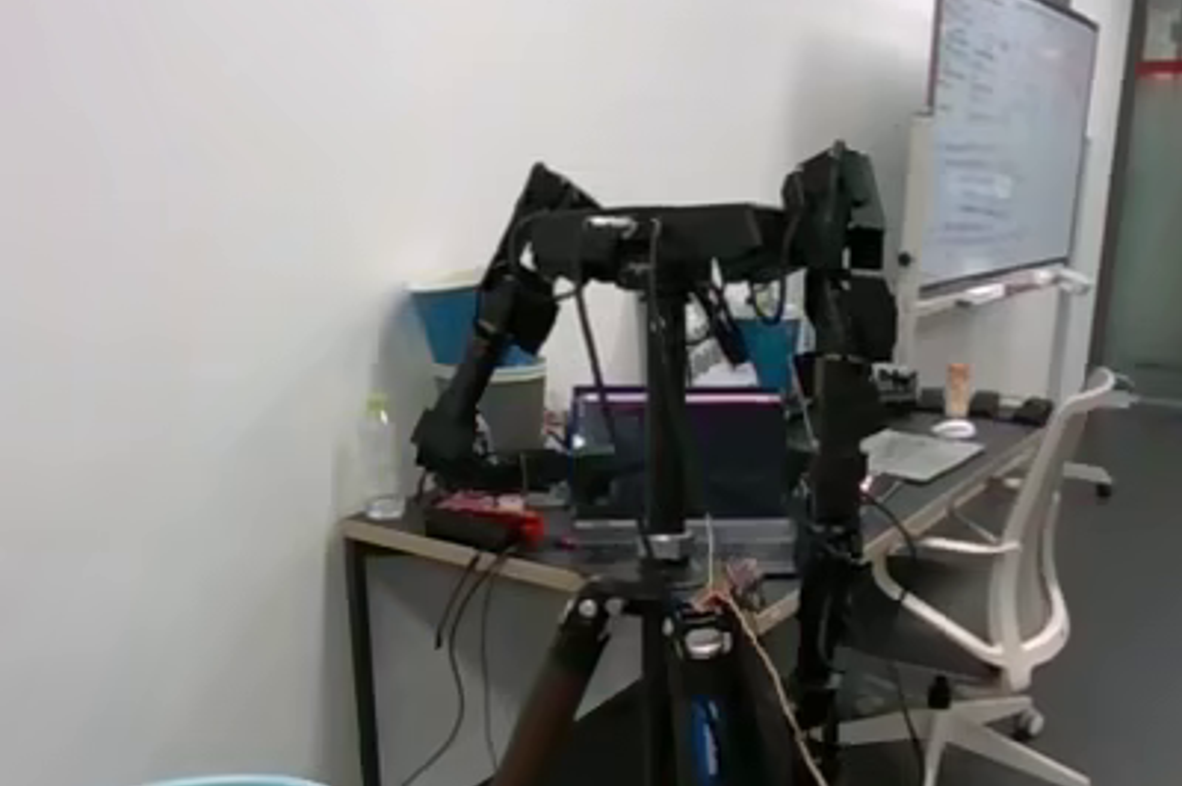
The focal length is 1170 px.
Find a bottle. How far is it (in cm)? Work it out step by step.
Position in the image: (376, 438)
Edge pixels: (374, 394), (385, 517)
Apparent span = sqrt((385 - 374)**2 + (517 - 394)**2) = 123 px
Actual span ~ 21.3 cm
Depth = focal length * actual span / apparent span = 1170 * 21.3 / 123 = 202.6 cm
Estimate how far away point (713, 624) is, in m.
0.880
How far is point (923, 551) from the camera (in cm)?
220.5
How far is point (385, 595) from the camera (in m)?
2.072
